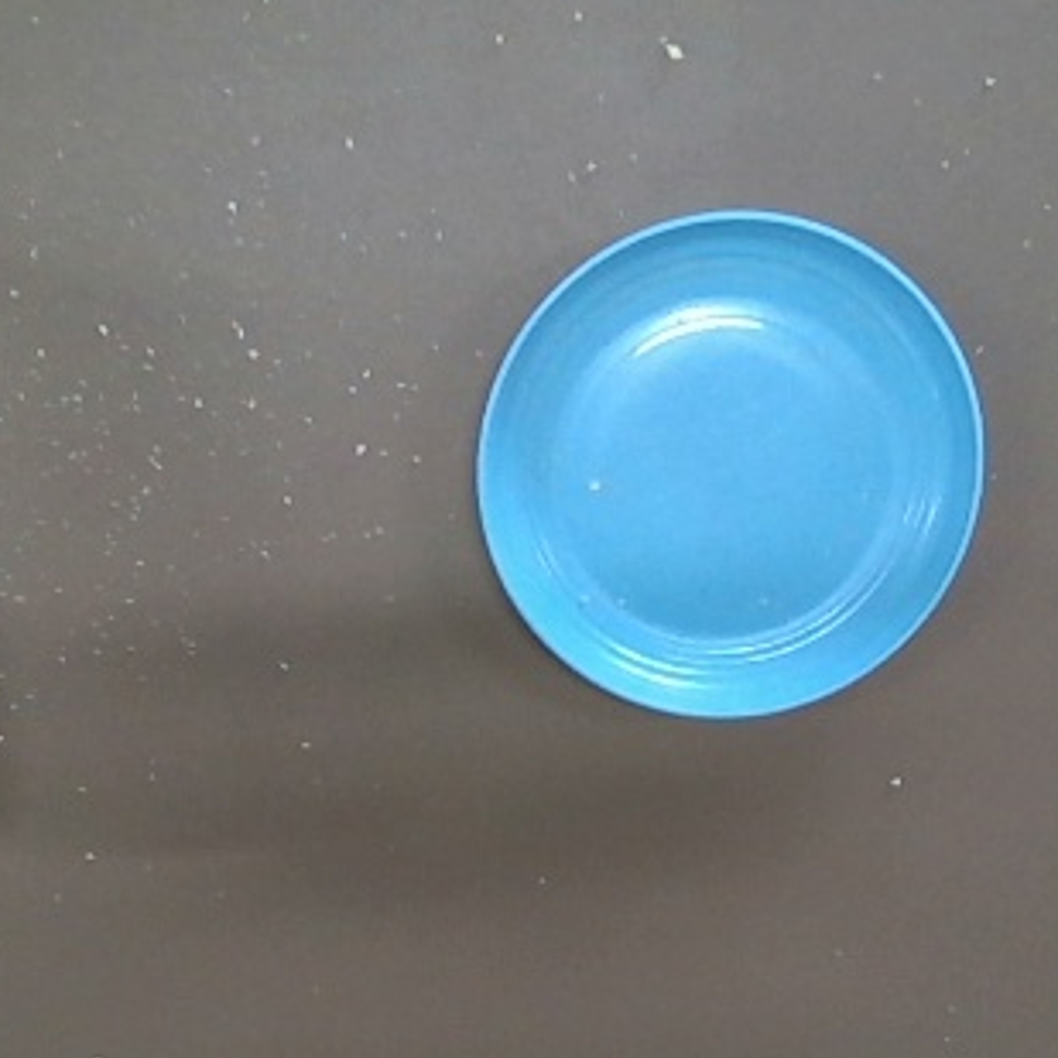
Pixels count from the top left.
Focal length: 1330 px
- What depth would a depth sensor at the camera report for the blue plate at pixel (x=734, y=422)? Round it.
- About 21 inches from the camera.
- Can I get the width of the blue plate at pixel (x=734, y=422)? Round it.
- Roughly 8 inches.
